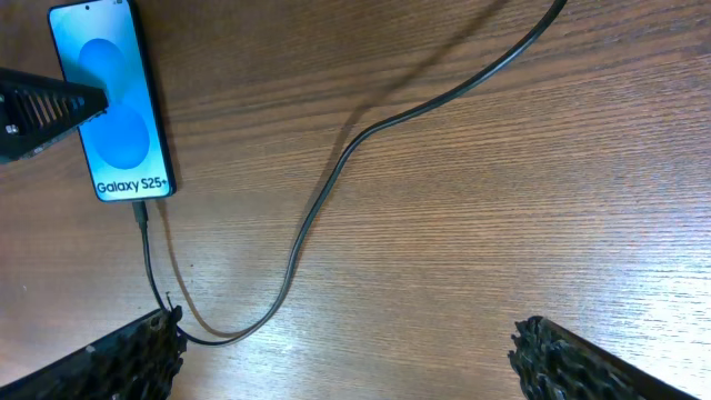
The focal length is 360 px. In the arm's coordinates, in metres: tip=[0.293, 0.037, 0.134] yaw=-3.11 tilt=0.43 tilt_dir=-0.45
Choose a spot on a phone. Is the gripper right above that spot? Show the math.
Phone: pixel (97, 35)
Going straight down, the gripper lands at: (440, 206)
Offset right in the picture: about -0.273 m
Offset up in the picture: about 0.116 m
Picture right, in the arm's axes = (cos(yaw), sin(yaw)) = (cos(-3.11), sin(-3.11)) = (-1.000, -0.032)
Picture up, in the arm's axes = (-sin(yaw), cos(yaw)) = (0.032, -1.000)
Move = offset right * picture right + offset up * picture up = -0.273 * (-1.000, -0.032) + 0.116 * (0.032, -1.000) = (0.277, -0.107) m
Target = tip + move = (0.293, 0.037) + (0.277, -0.107) = (0.570, -0.070) m
Distance to move = sqrt(0.277^2 + (-0.107)^2) = 0.297 m
Lined up (within 0.02 m)? 0.297 >= 0.02, so no
